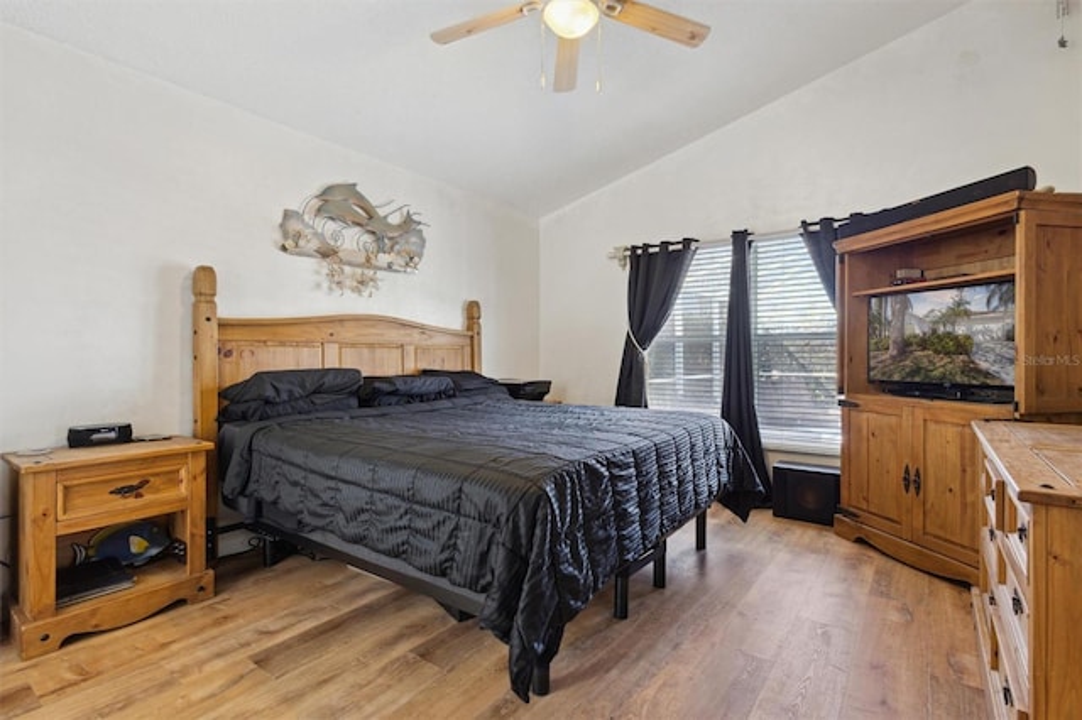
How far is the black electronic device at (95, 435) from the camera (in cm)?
229.7
